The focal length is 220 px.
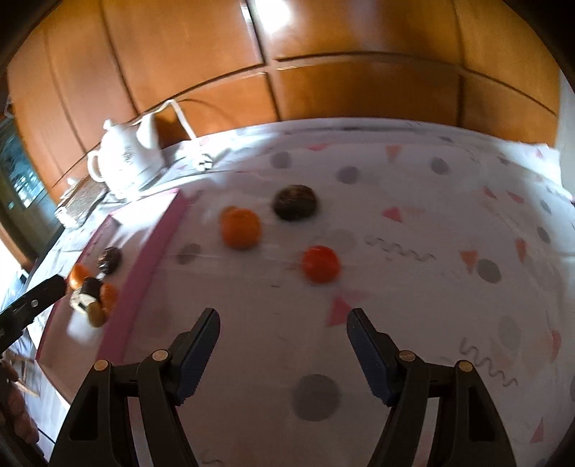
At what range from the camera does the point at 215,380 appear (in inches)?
5.17

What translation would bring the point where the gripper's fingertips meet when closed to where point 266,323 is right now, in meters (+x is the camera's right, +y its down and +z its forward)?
(-0.013, 0.018, 0.029)

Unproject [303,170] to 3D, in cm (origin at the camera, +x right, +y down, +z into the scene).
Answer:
(2.8, -11.0, 29.1)

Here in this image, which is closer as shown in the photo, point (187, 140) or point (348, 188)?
point (348, 188)

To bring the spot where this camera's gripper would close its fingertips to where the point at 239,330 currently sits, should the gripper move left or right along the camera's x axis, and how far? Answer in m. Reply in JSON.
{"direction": "left", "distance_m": 0.034}

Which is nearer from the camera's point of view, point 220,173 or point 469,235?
point 469,235

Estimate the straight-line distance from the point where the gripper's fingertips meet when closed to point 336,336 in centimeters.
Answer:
4.5

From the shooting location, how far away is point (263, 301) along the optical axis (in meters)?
0.172

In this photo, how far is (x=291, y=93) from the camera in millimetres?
356

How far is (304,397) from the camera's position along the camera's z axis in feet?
0.381

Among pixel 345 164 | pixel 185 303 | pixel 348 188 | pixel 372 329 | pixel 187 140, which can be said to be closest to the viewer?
pixel 372 329

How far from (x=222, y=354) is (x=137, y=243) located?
21.8cm

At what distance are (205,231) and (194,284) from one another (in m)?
0.075

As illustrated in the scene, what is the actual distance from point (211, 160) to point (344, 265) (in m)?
0.317

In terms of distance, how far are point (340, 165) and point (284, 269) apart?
17.4 centimetres

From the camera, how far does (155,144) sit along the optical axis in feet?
1.276

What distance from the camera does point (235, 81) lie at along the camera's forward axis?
13.77 inches

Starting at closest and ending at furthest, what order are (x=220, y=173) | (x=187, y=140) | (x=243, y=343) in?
(x=243, y=343) < (x=220, y=173) < (x=187, y=140)

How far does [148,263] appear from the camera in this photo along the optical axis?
0.206 m

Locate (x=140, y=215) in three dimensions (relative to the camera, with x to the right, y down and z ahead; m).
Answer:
(-0.235, -0.057, 0.309)

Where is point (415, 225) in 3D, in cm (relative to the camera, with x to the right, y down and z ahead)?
(13.4, -2.5, 19.5)

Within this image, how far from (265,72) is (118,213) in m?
0.387

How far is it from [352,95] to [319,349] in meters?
0.426

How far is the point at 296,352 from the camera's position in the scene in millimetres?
139

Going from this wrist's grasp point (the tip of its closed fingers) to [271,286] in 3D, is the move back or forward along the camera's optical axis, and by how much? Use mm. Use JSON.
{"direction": "forward", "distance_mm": 51}

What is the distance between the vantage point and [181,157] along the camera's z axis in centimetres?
46.1

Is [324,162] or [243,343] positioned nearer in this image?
[243,343]
